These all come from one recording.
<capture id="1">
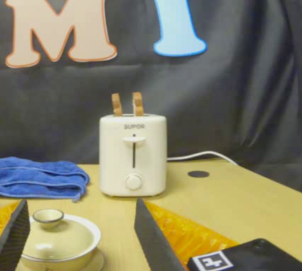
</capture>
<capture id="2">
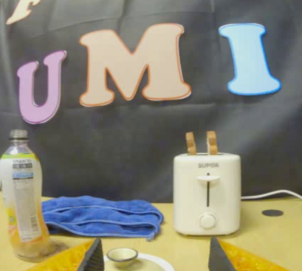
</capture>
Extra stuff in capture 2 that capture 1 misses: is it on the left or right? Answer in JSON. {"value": "left"}
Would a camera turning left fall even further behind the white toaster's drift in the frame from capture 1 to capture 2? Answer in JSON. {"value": "yes"}
